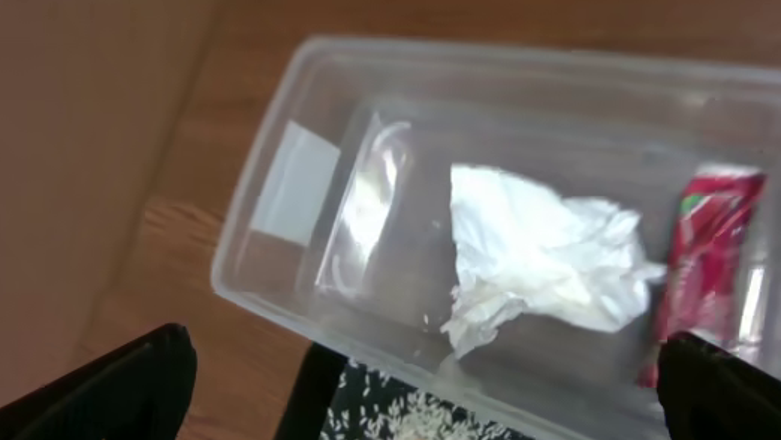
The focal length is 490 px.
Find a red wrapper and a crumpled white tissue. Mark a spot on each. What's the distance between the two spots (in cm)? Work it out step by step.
Red wrapper: at (705, 261), depth ~ 27.7 cm
Crumpled white tissue: at (549, 261), depth ~ 29.7 cm
Difference across the image ~ 8.5 cm
Depth difference = 29.7 - 27.7 = 2.0 cm
Distance = sqrt(difference across the image**2 + depth difference**2) = sqrt(8.5**2 + 2.0**2) = 8.7 cm
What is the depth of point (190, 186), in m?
0.505
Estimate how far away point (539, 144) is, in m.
0.357
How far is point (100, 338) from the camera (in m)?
0.491
